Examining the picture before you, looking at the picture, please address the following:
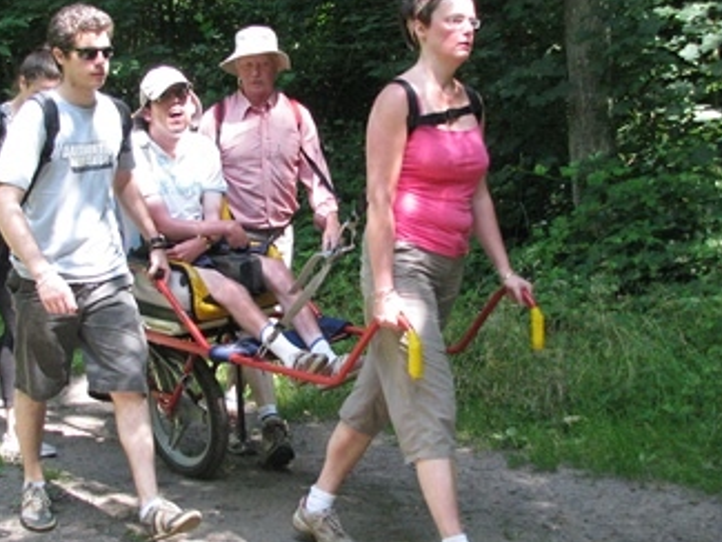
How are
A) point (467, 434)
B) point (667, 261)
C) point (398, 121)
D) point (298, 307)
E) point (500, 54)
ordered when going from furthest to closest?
point (500, 54) → point (667, 261) → point (467, 434) → point (298, 307) → point (398, 121)

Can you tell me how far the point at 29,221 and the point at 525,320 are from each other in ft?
11.0

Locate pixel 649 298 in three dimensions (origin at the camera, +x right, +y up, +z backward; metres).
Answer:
(1.74, -0.17, -7.60)

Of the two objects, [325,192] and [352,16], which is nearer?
[325,192]

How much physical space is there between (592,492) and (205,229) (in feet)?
7.04

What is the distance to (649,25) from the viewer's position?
8859 mm

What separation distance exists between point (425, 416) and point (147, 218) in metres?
1.85

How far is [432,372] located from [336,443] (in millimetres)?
602

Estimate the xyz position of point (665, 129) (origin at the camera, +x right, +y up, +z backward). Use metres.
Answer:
(2.22, 1.03, -9.22)

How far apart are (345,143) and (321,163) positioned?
5.52 m

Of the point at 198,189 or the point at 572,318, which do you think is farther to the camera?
the point at 572,318

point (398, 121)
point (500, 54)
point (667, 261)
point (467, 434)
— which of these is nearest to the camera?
point (398, 121)

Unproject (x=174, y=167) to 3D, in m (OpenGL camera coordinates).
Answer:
(-0.91, 0.50, -6.09)

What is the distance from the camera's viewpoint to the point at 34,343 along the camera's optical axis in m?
4.99

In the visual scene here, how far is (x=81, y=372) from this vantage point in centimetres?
826

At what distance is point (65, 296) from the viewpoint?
461cm

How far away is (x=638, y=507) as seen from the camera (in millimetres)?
5438

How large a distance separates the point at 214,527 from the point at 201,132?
6.78 ft

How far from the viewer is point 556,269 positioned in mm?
8449

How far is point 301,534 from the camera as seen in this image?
5056mm

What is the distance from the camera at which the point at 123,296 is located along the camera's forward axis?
5101mm

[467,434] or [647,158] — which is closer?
[467,434]

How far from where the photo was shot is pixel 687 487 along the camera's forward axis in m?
5.61
